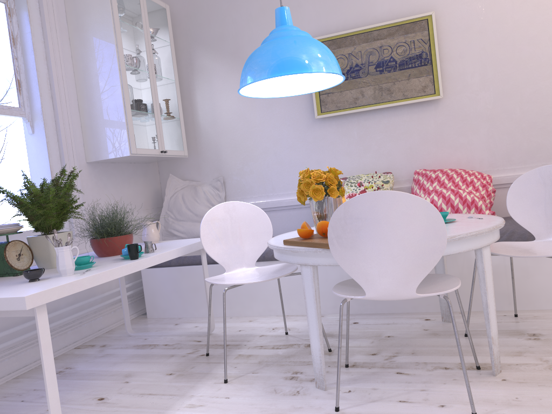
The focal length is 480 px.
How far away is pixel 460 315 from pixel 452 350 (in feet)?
1.93

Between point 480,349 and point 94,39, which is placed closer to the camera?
point 480,349

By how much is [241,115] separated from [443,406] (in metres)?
2.91

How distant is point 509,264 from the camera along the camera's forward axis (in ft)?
9.29

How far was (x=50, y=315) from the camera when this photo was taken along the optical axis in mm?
2990

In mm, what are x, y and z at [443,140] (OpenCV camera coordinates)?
(1257, -500, 3590)

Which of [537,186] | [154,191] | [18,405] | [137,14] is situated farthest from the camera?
[154,191]

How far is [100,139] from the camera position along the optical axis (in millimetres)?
3459

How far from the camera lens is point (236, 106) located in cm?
411

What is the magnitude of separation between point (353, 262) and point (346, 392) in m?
0.61

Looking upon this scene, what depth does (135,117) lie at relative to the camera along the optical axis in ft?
11.4

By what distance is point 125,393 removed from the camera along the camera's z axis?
229 cm

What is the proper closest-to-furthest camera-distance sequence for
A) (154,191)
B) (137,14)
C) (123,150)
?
(123,150)
(137,14)
(154,191)

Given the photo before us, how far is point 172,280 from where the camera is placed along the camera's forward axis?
3.59m

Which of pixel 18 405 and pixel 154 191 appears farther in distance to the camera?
pixel 154 191

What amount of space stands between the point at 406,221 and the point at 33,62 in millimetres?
2772

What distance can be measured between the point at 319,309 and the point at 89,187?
2223 millimetres

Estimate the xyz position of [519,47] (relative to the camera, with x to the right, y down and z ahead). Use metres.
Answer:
(1.72, -1.13, 3.38)

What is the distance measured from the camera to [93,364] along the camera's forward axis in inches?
109

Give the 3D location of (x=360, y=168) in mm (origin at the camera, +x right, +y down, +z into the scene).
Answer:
(672, -303, 3808)

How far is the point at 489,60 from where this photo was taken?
11.3 ft

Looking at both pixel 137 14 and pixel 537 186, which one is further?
pixel 137 14

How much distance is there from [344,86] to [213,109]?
117 cm
